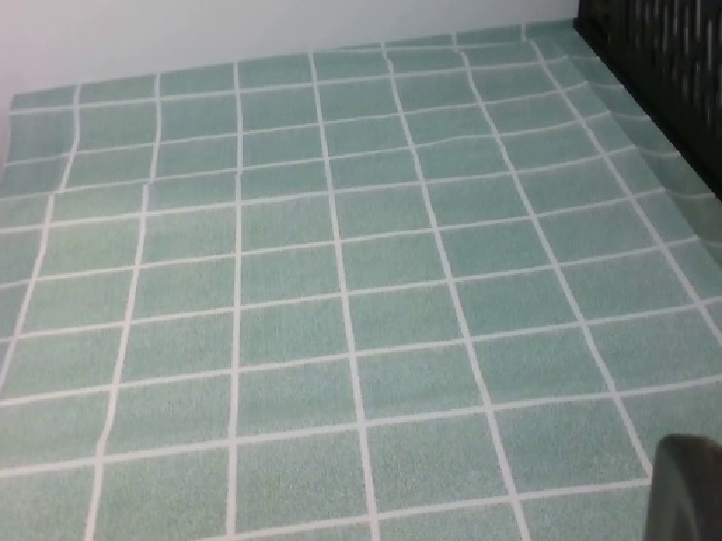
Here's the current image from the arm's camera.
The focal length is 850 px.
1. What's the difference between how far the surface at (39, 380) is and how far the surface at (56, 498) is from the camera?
around 1.9 inches
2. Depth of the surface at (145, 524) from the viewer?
around 11.7 inches
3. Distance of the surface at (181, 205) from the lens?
around 17.9 inches
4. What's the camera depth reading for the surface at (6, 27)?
around 20.8 inches
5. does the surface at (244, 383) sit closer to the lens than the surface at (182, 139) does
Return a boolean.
true
